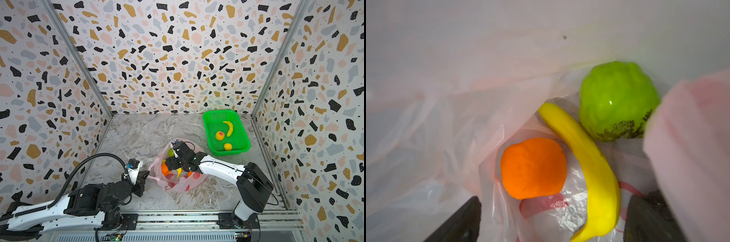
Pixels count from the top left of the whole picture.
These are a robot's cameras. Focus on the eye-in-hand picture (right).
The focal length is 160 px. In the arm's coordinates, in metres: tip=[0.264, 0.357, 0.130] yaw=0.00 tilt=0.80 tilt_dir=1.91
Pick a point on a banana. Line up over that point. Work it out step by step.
Banana: at (592, 169)
Spot straight below the gripper: (582, 181)
Offset right in the picture ≈ 0.015 m
Offset up in the picture ≈ 0.015 m
Picture right, in the arm's axes = (cos(yaw), sin(yaw)) = (cos(0.00), sin(0.00)) = (1.000, 0.000)
Picture up, in the arm's axes = (-sin(yaw), cos(yaw)) = (0.000, 1.000)
Move = offset right × picture right + offset up × picture up = 0.015 × (1.000, 0.000) + 0.015 × (0.000, 1.000) = (0.015, 0.015) m
New position = tip + move = (0.264, 0.357) + (0.015, 0.015) = (0.279, 0.372) m
Length of the move = √(0.015² + 0.015²) = 0.021 m
Lined up to begin with (within 0.02 m)? 0.021 ≥ 0.02, so no
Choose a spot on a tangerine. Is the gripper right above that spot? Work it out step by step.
Tangerine: at (533, 169)
Spot straight below the gripper: (582, 181)
Offset right in the picture ≈ -0.037 m
Offset up in the picture ≈ 0.016 m
Picture right, in the arm's axes = (cos(yaw), sin(yaw)) = (cos(0.00), sin(0.00)) = (1.000, 0.000)
Picture up, in the arm's axes = (-sin(yaw), cos(yaw)) = (0.000, 1.000)
Move = offset right × picture right + offset up × picture up = -0.037 × (1.000, 0.000) + 0.016 × (0.000, 1.000) = (-0.037, 0.016) m
New position = tip + move = (0.264, 0.357) + (-0.037, 0.016) = (0.227, 0.373) m
Length of the move = √((-0.037)² + 0.016²) = 0.040 m
Lined up (within 0.02 m)? 0.040 ≥ 0.02, so no
